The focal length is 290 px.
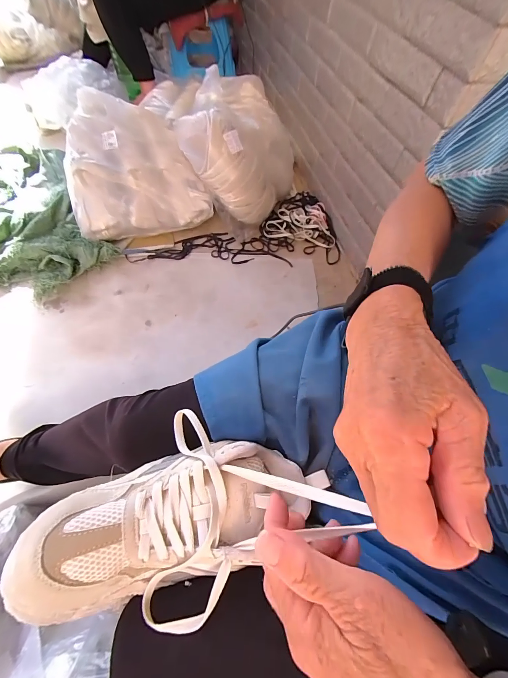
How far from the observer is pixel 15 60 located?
5.906ft

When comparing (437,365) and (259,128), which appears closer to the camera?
(437,365)

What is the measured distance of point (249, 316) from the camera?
2.661ft

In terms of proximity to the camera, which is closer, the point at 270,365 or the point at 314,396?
the point at 314,396

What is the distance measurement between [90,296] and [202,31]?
162.8cm

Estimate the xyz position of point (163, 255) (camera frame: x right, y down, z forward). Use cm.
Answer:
(-28.9, -26.9, 92.6)

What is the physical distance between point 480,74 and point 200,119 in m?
0.665

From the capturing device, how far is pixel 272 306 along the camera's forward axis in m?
0.836

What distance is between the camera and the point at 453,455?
0.437 feet

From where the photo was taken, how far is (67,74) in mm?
1039

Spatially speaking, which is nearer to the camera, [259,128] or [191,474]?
[191,474]

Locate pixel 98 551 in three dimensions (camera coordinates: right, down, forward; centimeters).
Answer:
(-11.3, 15.5, 21.0)

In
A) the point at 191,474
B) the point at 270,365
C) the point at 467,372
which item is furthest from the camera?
the point at 270,365

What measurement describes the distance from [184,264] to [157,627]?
839 millimetres

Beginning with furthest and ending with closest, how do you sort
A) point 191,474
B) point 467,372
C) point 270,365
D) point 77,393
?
point 77,393 → point 270,365 → point 191,474 → point 467,372

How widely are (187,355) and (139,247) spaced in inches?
17.42

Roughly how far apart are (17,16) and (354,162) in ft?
7.546

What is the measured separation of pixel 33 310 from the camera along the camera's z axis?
82.3 cm

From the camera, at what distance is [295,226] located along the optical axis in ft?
3.246

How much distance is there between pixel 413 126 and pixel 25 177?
131.0 cm

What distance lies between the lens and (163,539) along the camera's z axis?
0.740 feet

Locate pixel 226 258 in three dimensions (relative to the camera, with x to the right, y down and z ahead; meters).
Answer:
(-0.089, -0.258, 0.929)

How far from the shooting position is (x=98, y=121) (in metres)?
0.858
